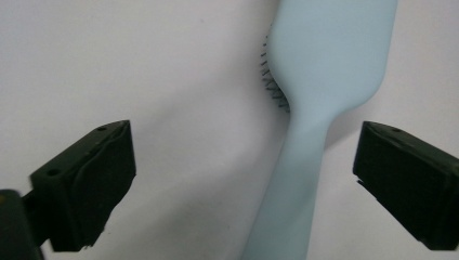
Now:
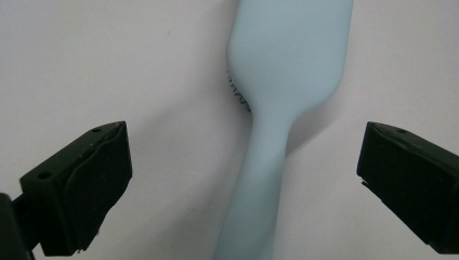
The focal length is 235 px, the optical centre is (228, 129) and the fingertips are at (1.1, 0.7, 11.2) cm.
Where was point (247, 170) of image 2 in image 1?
[283, 165]
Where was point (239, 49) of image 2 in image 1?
[282, 42]
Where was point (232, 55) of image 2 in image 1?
[273, 49]
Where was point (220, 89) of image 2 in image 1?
[251, 83]
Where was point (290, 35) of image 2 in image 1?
[335, 32]
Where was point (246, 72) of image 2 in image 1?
[288, 66]
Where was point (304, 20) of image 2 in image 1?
[350, 17]
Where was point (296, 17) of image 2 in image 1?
[341, 15]
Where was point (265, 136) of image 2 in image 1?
[305, 133]
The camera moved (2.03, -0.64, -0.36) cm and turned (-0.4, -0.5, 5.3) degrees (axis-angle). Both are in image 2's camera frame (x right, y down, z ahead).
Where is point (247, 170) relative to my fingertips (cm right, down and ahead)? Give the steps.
Match in image 1: (283, 165)
Lens distortion: small
With the camera's turn undone = (283, 165) rotated by (0.4, 0.5, -5.3) degrees = (288, 158)
Parallax in x = 288 - 247 = 41 px
Pixels from centre = 288 - 228 = 60 px
Depth = (focal length * move right - pixels from centre * move ahead) / parallax = (235 * 2.03 - 60 * (-0.36)) / 41 = (477.05 - (-21.6)) / 41 = 498.65 / 41 = 12.2 cm
Right of the camera = (x - centre x) * depth / focal length = (247 - 228) * 12.2 / 235 = 1.0 cm
Down from the camera = (y - centre y) * depth / focal length = (170 - 129) * 12.2 / 235 = 2.1 cm
Offset = (right, down, depth) - fingertips = (1.0, 2.1, 12.2) - (1.1, 0.7, 11.2) = (-0.1, 1.4, 1.0) cm
If I closed now, would that point be between the fingertips? maybe
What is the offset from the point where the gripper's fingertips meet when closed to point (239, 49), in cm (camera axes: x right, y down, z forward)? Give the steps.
Match in image 1: (282, 42)
Lens distortion: small
With the camera's turn undone = (282, 42) rotated by (0.4, 0.5, -5.3) degrees = (276, 35)
Parallax in x = 276 - 239 = 37 px
Pixels from centre = 276 - 228 = 48 px
Depth = (focal length * move right - pixels from centre * move ahead) / parallax = (235 * 2.03 - 48 * (-0.36)) / 37 = (477.05 - (-17.28)) / 37 = 494.33 / 37 = 13.4 cm
Right of the camera = (x - centre x) * depth / focal length = (239 - 228) * 13.4 / 235 = 0.6 cm
Down from the camera = (y - centre y) * depth / focal length = (49 - 129) * 13.4 / 235 = -4.6 cm
Offset = (right, down, depth) - fingertips = (0.6, -4.6, 13.4) - (1.1, 0.7, 11.2) = (-0.5, -5.3, 2.2) cm
If I closed now, would that point be between the fingertips? no
